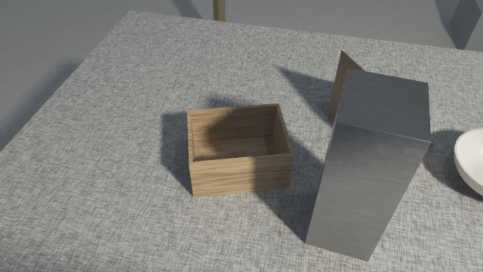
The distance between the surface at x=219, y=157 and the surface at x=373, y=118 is 310 mm.
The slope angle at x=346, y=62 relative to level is 90°.
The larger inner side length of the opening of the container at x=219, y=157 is 137 mm.
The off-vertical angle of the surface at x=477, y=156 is 55°.
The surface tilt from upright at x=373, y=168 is 0°.
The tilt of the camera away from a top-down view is 45°.
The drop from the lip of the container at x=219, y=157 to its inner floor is 70 mm.
